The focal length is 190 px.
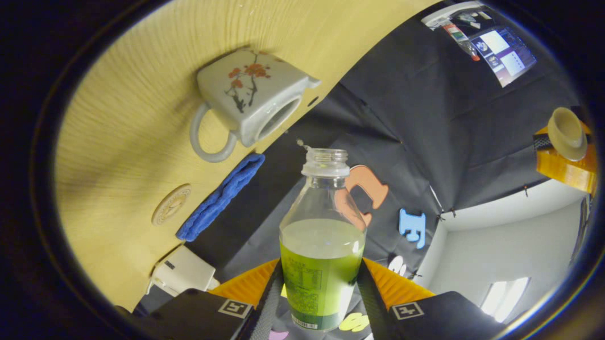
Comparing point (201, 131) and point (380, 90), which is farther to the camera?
point (380, 90)

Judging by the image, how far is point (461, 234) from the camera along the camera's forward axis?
1.631m

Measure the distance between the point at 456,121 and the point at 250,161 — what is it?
3.265 ft

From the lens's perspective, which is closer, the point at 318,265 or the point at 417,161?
the point at 318,265

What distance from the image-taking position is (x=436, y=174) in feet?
3.459

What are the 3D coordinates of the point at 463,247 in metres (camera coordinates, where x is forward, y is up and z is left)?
(1.476, -1.142, -2.101)

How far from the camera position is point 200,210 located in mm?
423

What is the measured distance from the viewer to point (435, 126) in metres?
0.781

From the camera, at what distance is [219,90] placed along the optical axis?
0.322 ft

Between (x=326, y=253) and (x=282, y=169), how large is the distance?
2.189ft

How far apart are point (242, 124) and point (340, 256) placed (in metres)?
0.105

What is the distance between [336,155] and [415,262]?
4.773ft

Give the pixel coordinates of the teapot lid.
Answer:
(566, 133)

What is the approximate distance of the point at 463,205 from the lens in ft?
3.621

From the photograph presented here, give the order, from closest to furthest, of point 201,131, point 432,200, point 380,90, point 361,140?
point 201,131, point 380,90, point 361,140, point 432,200

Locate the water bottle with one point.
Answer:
(323, 239)

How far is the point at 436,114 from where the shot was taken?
0.716m

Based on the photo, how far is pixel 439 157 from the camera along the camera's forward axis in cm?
93.0

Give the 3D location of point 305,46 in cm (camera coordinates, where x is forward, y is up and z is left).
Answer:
(17.8, 17.6, 0.3)
